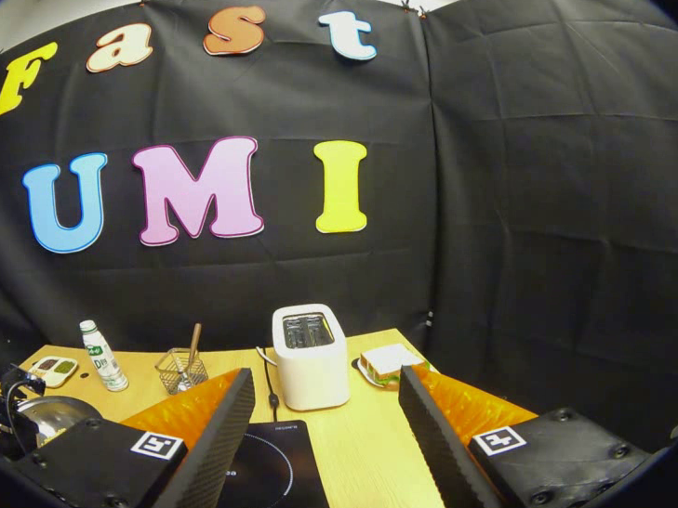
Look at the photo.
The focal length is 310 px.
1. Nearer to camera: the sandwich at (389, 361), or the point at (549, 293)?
sandwich at (389, 361)
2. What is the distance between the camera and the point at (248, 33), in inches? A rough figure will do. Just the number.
30
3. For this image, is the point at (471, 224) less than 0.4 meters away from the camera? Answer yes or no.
No.
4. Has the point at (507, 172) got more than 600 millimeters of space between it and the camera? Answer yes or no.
Yes.
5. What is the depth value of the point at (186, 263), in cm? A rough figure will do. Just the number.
82
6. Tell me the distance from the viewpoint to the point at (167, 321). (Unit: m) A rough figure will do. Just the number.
0.82
